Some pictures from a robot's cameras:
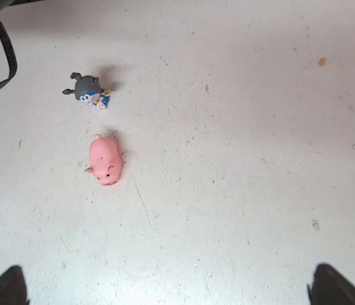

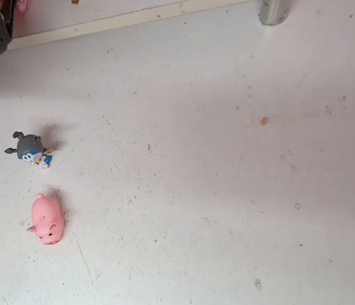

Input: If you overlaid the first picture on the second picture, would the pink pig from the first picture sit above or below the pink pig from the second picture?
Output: above
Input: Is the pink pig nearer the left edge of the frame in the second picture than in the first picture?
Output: yes
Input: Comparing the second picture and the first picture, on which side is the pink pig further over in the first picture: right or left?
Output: right
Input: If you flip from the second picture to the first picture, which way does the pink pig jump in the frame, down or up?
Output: up
